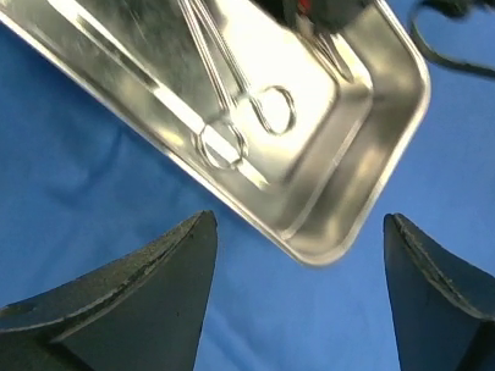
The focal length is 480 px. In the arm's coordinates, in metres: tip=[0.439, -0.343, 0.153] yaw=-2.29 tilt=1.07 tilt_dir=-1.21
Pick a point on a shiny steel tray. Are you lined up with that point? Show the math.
Shiny steel tray: at (95, 9)
Spot straight below the gripper: (150, 198)
Offset right in the picture ≈ -0.028 m
Offset up in the picture ≈ 0.091 m
Picture right, in the arm's axes = (cos(yaw), sin(yaw)) = (cos(-2.29), sin(-2.29)) = (-0.659, -0.752)
Picture up, in the arm's axes = (-sin(yaw), cos(yaw)) = (0.752, -0.659)
Move = offset right × picture right + offset up × picture up = -0.028 × (-0.659, -0.752) + 0.091 × (0.752, -0.659) = (0.087, -0.039) m
New position = tip + move = (0.439, -0.343) + (0.087, -0.039) = (0.526, -0.382) m
Distance to move = √(0.087² + (-0.039)²) = 0.095 m
Lined up (within 0.02 m)? 0.095 ≥ 0.02, so no
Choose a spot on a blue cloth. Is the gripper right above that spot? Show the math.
Blue cloth: at (47, 188)
Spot straight below the gripper: (150, 198)
Offset right in the picture ≈ -0.048 m
Offset up in the picture ≈ 0.006 m
Picture right, in the arm's axes = (cos(yaw), sin(yaw)) = (cos(-2.29), sin(-2.29)) = (-0.659, -0.752)
Picture up, in the arm's axes = (-sin(yaw), cos(yaw)) = (0.752, -0.659)
Move = offset right × picture right + offset up × picture up = -0.048 × (-0.659, -0.752) + 0.006 × (0.752, -0.659) = (0.036, 0.032) m
New position = tip + move = (0.439, -0.343) + (0.036, 0.032) = (0.475, -0.311) m
Distance to move = √(0.036² + 0.032²) = 0.048 m
Lined up (within 0.02 m)? 0.048 ≥ 0.02, so no
